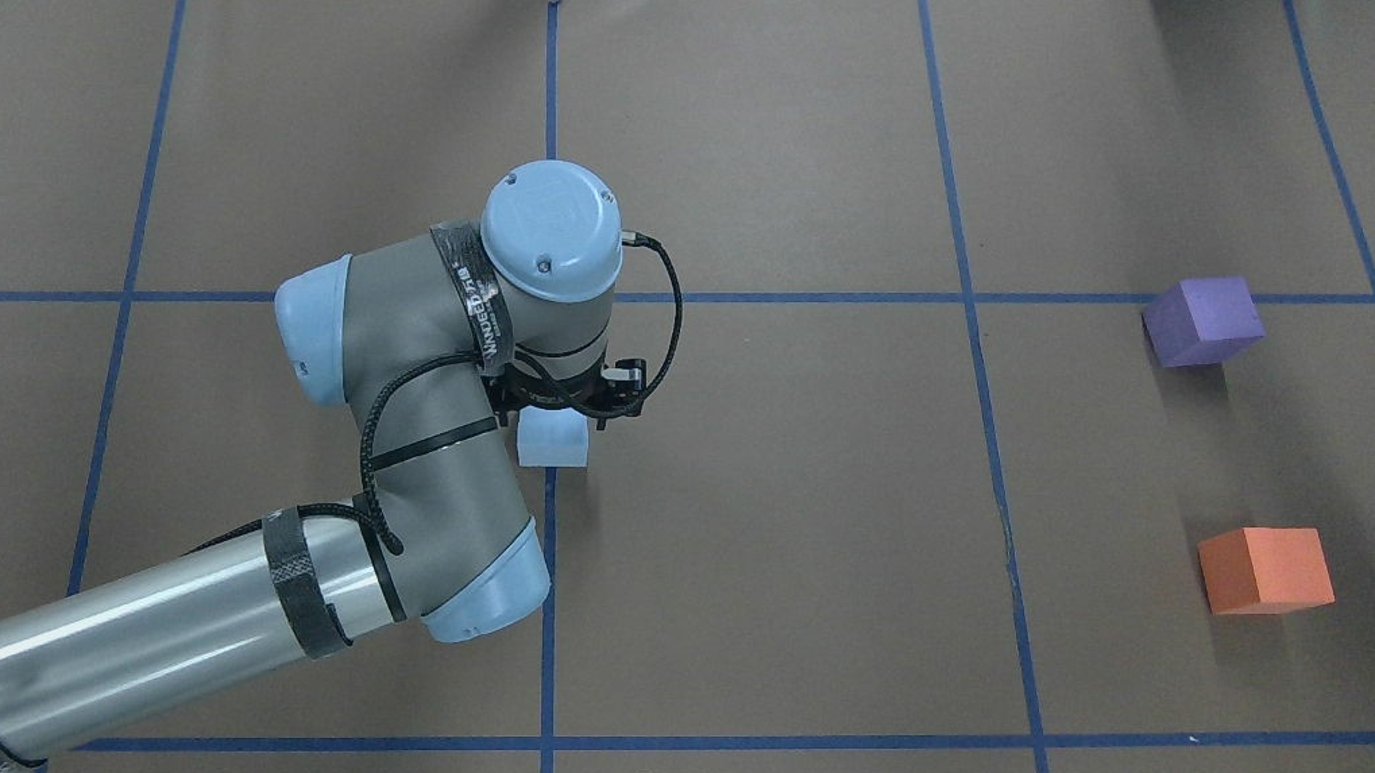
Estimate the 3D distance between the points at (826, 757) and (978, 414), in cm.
33.8
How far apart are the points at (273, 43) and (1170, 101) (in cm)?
94.7
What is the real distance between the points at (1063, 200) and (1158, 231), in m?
0.095
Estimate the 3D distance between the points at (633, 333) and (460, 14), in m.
0.420
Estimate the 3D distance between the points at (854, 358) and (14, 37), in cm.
92.8
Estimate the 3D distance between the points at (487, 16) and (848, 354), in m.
0.528
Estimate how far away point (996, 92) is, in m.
0.983
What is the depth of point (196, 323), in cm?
88.8
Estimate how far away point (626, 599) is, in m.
0.800
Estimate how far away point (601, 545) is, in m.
0.820
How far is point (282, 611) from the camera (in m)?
0.484
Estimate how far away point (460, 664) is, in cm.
78.2
